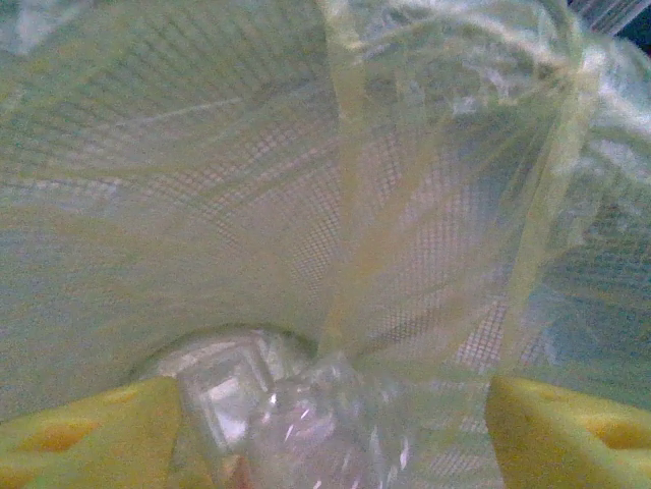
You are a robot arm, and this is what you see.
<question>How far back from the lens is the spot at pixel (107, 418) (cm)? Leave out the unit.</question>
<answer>7</answer>
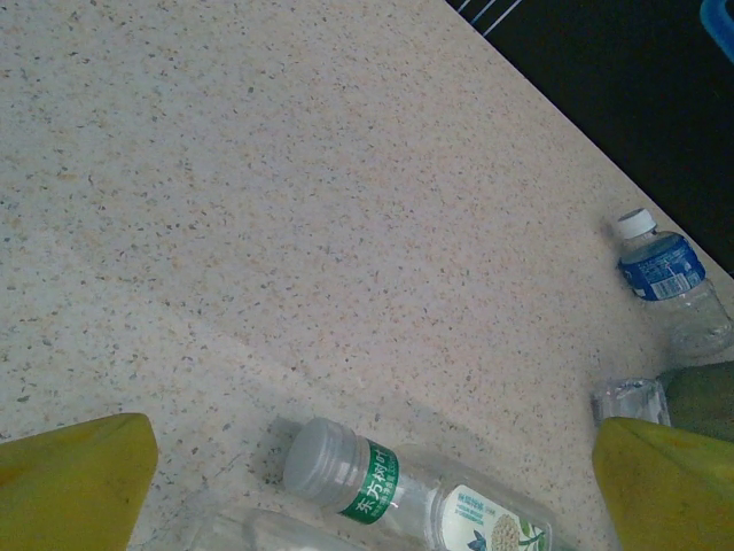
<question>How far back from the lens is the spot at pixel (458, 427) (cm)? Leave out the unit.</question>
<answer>32</answer>
